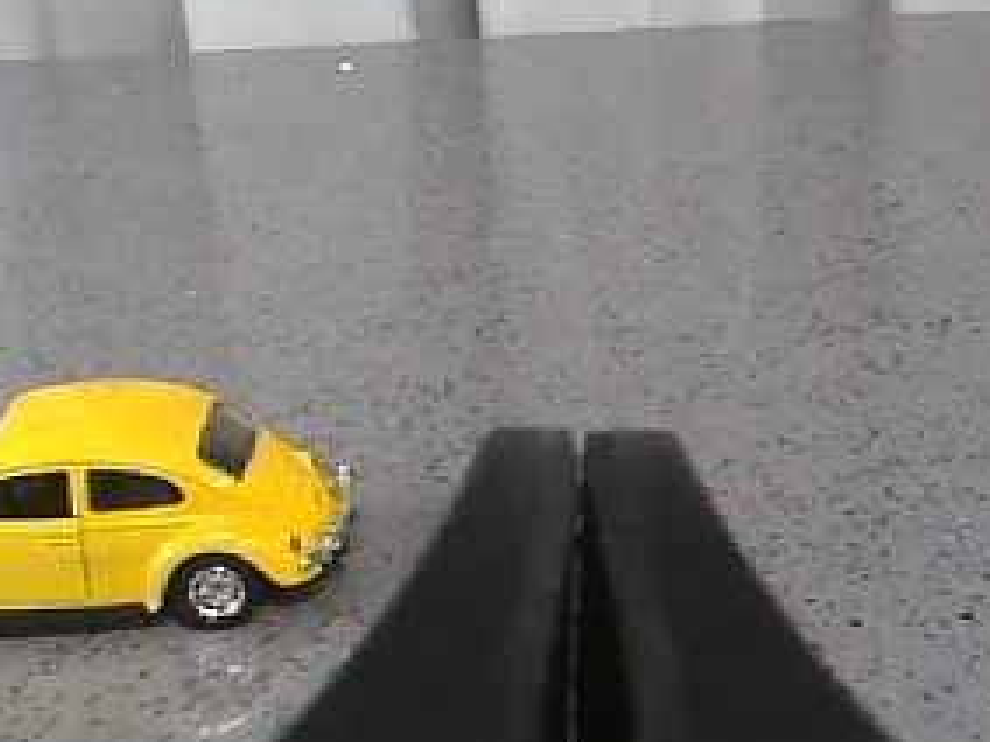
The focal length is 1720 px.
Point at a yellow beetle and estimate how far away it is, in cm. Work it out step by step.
Location: (148, 495)
Opposite edges: (63, 387), (79, 604)
Span in pixels = √((79 - 63)² + (604 - 387)²) = 218 px
Actual span ≈ 4.5 cm
Depth = focal length · actual span / span in pixels = 1720 · 4.5 / 218 = 35.5 cm
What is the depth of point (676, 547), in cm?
9.5
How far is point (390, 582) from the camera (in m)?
0.36
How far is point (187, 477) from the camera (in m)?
0.35
